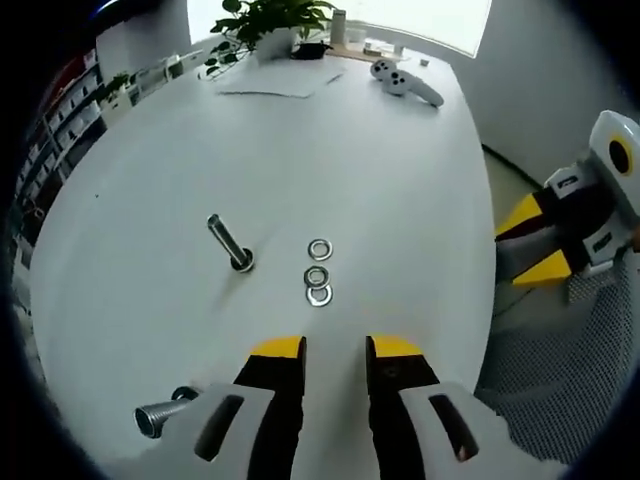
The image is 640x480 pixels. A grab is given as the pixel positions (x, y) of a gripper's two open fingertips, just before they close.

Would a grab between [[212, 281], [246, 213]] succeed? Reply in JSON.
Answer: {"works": true}

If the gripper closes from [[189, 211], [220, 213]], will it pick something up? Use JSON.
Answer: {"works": false, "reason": "misses"}

